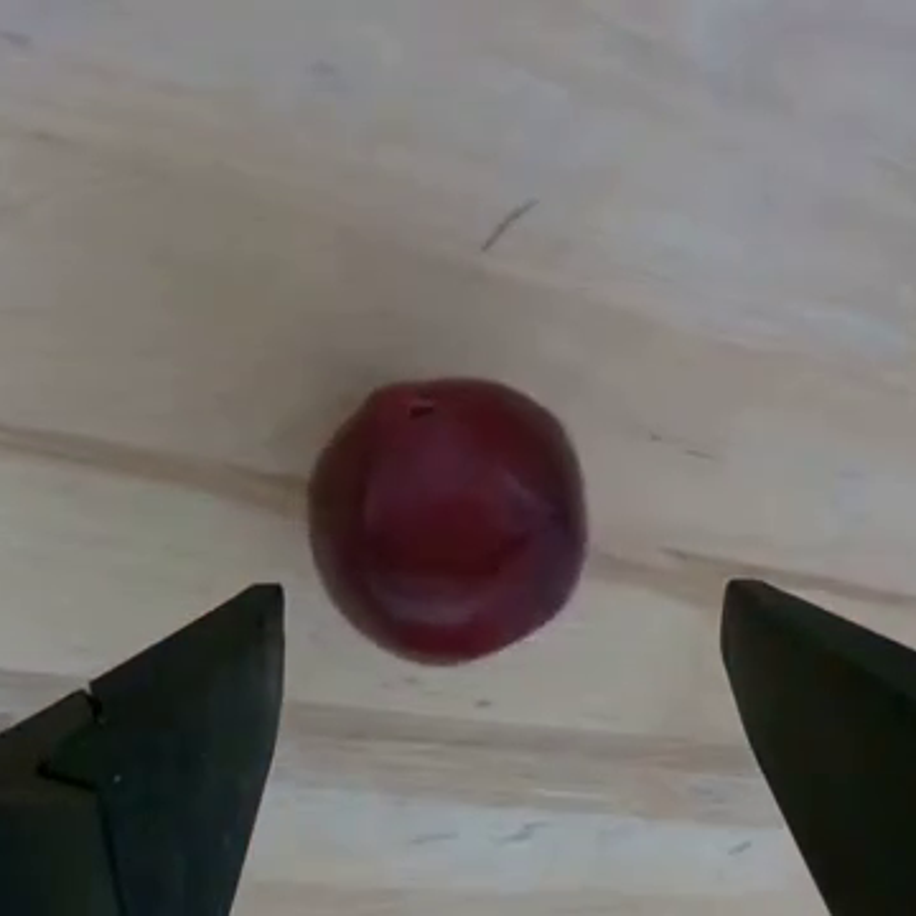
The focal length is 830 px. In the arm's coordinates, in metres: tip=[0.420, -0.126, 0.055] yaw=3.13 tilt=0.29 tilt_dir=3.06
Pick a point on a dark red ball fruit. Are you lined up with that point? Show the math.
Dark red ball fruit: at (446, 517)
Spot straight below the gripper: (459, 552)
Gap right in the image: about -0.002 m
Gap up in the image: about 0.005 m
Image right, in the arm's axes = (cos(yaw), sin(yaw)) = (cos(3.13), sin(3.13)) = (-1.000, 0.012)
Image up, in the arm's axes = (-sin(yaw), cos(yaw)) = (-0.012, -1.000)
Move = gap right * image right + gap up * image up = -0.002 * (-1.000, 0.012) + 0.005 * (-0.012, -1.000) = (0.002, -0.005) m
Goal = tip + move = (0.420, -0.126) + (0.002, -0.005) = (0.422, -0.131) m
Distance to move = sqrt(0.002^2 + (-0.005)^2) = 0.005 m
Lined up (within 0.02 m)? 0.005 < 0.02, so yes
